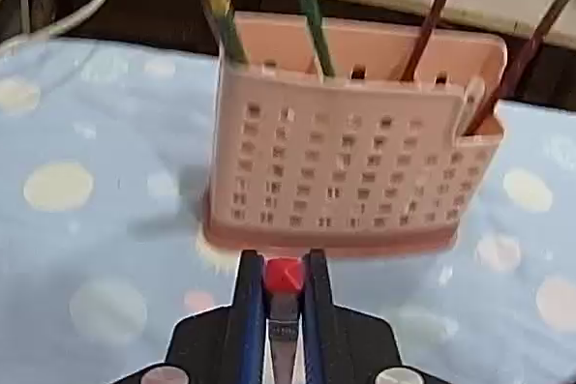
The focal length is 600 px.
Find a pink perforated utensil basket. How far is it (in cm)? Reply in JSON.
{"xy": [359, 162], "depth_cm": 35.2}
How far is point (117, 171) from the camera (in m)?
0.434
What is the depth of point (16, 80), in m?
0.497
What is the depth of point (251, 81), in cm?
31.3
